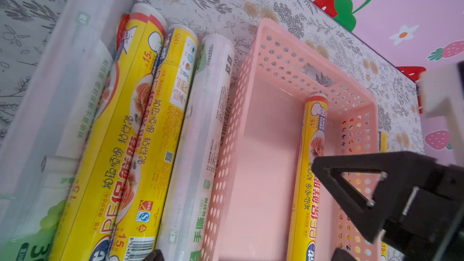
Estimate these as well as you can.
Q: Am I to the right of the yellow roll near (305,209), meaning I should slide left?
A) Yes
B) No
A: B
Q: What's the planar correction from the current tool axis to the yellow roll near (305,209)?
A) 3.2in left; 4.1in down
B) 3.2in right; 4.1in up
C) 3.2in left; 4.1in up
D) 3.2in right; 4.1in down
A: D
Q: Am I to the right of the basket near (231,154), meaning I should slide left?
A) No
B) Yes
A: B
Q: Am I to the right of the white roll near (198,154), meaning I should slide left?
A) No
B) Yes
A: B
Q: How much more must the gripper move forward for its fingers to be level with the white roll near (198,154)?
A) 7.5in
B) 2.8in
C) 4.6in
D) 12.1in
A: C
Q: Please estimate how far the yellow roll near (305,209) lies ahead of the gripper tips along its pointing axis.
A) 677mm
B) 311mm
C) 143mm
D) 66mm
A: C
